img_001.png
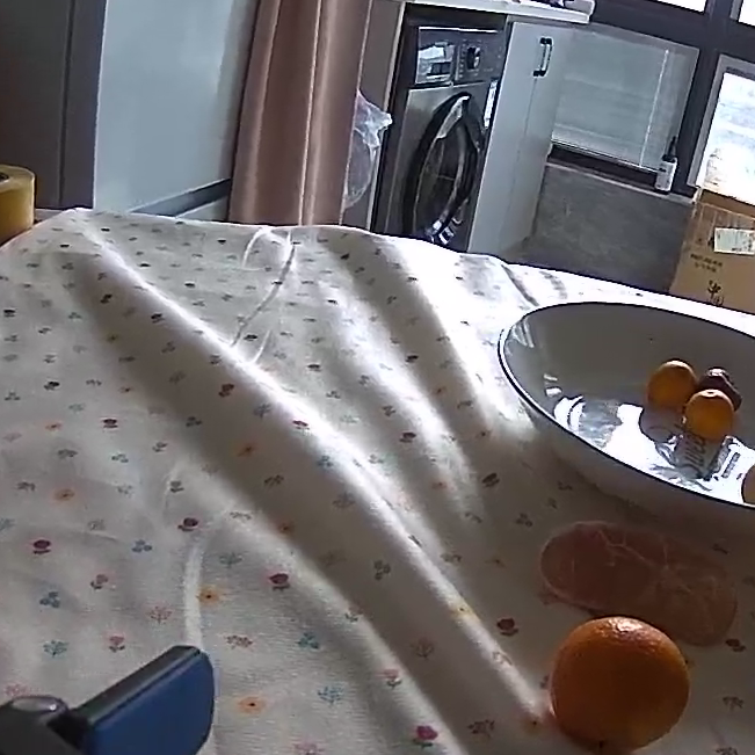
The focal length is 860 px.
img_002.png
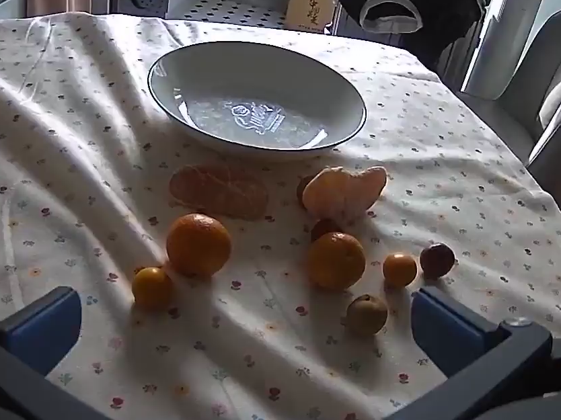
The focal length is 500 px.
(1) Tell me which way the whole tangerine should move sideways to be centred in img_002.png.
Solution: Right
